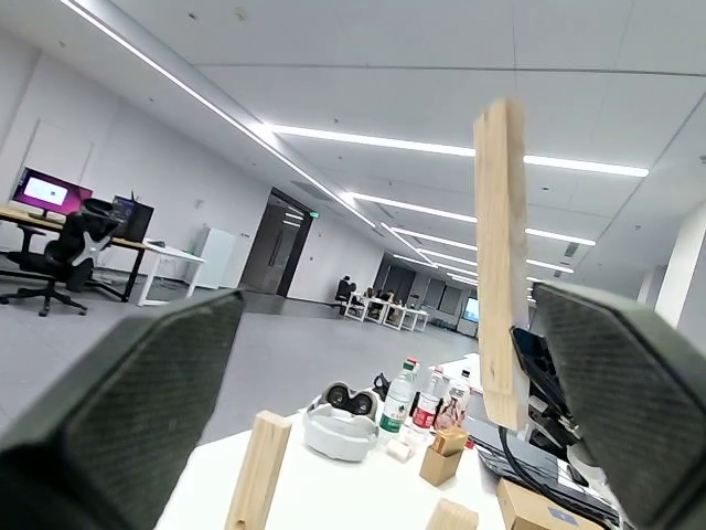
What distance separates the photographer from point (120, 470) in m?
0.069

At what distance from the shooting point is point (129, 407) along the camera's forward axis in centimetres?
6.9

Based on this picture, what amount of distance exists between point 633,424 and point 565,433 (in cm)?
23.8

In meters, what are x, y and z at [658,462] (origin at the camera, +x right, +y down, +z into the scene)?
(0.060, 0.038, 0.069)

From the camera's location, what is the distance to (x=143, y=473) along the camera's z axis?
0.075m

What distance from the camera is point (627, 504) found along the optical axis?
7.7cm

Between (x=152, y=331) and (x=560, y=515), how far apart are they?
97.3cm

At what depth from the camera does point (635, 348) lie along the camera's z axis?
7.0cm

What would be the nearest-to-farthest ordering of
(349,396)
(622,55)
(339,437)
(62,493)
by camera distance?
(62,493), (339,437), (349,396), (622,55)

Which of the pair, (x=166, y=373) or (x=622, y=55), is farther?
(x=622, y=55)

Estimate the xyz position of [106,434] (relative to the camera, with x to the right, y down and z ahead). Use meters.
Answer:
(-0.052, 0.030, 0.065)

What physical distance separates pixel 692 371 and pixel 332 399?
97.6 centimetres

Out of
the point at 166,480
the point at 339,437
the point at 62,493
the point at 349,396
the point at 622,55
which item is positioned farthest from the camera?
the point at 622,55

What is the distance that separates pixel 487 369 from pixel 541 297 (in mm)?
177

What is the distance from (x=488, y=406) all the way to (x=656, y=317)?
0.223 meters

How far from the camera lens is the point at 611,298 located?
8.0 centimetres

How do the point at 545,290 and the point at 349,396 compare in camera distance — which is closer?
the point at 545,290

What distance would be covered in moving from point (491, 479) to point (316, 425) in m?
0.571

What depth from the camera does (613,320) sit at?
0.075m

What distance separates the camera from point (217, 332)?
0.299ft

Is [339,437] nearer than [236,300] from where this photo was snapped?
No

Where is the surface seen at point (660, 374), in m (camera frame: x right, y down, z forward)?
(0.057, 0.019, 0.067)

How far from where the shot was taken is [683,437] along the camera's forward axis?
0.209ft
